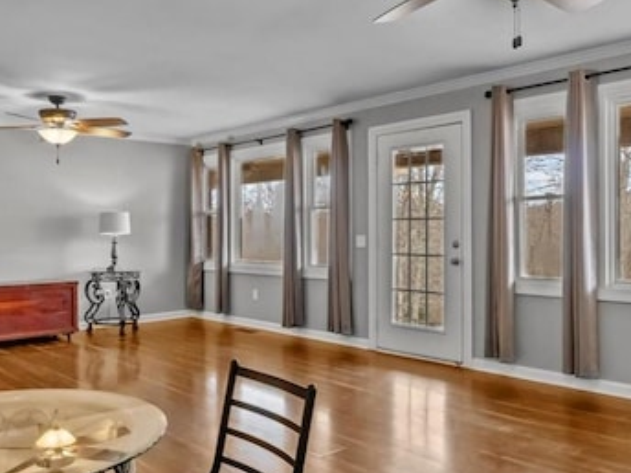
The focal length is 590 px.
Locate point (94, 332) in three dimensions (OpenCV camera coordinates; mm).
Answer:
(-2636, 1146, 6794)

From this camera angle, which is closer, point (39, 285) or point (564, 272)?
point (564, 272)

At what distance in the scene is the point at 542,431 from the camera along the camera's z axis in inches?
142

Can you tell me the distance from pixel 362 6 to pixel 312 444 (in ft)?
8.25

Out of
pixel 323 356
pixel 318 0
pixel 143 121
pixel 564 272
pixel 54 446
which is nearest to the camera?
pixel 54 446

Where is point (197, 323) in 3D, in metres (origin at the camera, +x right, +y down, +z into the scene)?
(-1.54, 1.13, 7.49)

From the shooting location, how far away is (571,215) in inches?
176

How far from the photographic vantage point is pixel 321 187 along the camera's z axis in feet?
21.6

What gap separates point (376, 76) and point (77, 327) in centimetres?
419

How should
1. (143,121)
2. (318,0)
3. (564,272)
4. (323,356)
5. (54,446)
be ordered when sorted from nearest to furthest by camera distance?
(54,446), (318,0), (564,272), (323,356), (143,121)

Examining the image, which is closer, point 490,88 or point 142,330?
point 490,88

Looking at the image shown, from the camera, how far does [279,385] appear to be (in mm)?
1811

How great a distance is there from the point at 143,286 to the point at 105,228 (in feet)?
3.86

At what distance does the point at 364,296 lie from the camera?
19.7ft

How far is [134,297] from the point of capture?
728 cm

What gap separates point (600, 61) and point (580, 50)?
16cm

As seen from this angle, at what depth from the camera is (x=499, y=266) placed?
4894 millimetres

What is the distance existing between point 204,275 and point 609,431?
18.1 feet

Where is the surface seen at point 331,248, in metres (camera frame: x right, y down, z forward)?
(0.14, 0.13, 6.10)

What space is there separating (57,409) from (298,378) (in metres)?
3.06

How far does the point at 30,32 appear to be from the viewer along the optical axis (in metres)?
3.64

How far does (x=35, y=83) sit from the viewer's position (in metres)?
4.86

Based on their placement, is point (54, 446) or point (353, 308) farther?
point (353, 308)
